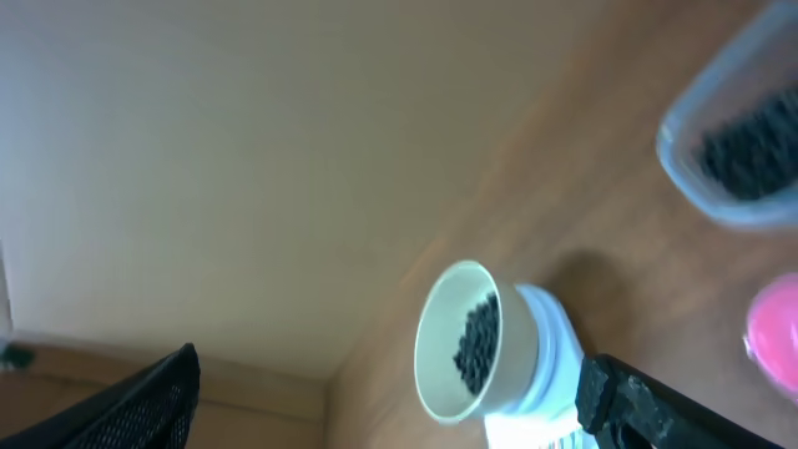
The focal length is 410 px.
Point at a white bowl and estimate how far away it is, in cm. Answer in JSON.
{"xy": [464, 286], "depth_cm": 49.1}
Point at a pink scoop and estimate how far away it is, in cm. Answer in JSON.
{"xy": [771, 338], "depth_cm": 23.6}
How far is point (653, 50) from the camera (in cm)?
43.0
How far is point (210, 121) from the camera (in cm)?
59.9
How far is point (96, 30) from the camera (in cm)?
50.2
